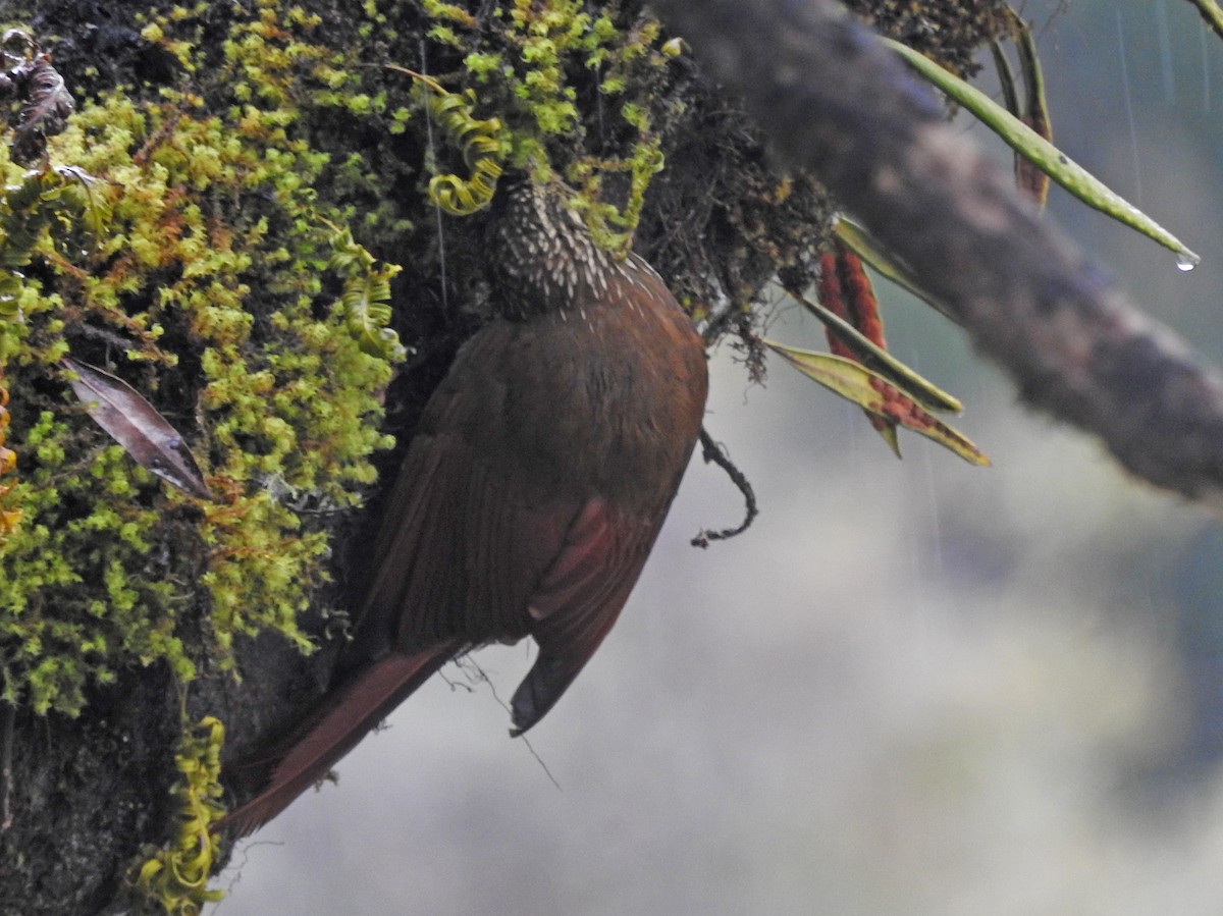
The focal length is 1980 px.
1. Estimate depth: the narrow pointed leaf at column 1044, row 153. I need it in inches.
19.0
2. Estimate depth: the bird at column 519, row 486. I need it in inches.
17.1
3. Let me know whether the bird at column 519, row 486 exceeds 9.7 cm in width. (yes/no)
no
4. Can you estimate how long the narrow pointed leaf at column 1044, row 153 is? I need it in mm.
95
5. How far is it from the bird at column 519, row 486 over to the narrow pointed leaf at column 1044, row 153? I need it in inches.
6.2
